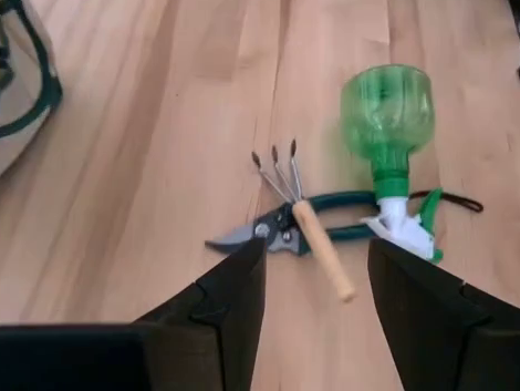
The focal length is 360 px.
TCP advance needed to reach the green spray bottle at x=386, y=114 (m) = 0.226
the green spray bottle at x=386, y=114 horizontal side vs hand = right
